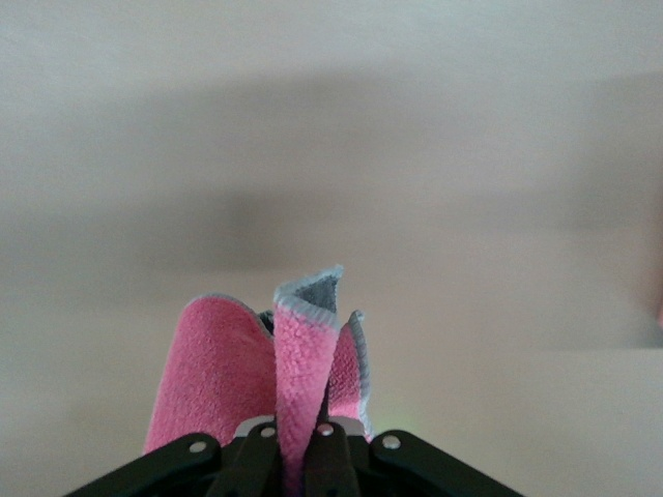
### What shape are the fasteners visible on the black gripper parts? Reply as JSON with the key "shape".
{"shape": "round"}

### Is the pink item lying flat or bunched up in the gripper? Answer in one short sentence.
It is bunched up and folded in the gripper.

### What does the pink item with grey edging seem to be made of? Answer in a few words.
Soft, fuzzy fabric

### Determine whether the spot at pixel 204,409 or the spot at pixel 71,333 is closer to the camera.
the spot at pixel 204,409

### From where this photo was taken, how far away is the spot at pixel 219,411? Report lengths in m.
~0.153 m

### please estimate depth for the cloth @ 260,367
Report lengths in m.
~0.168 m

